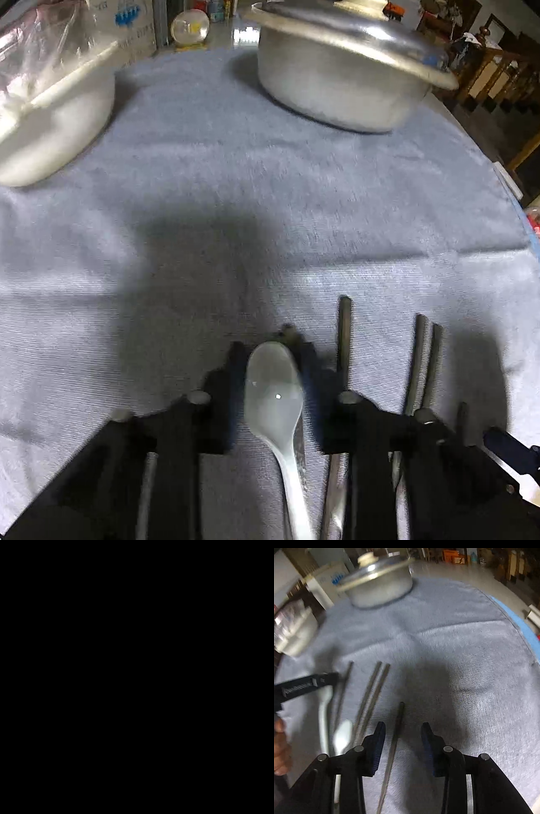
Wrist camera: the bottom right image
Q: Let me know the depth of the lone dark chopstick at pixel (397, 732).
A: around 135 millimetres
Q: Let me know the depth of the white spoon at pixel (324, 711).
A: around 168 millimetres
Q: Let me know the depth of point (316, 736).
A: around 157 millimetres
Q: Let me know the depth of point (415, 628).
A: around 197 millimetres
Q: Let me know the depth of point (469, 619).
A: around 184 millimetres
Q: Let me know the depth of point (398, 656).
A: around 179 millimetres
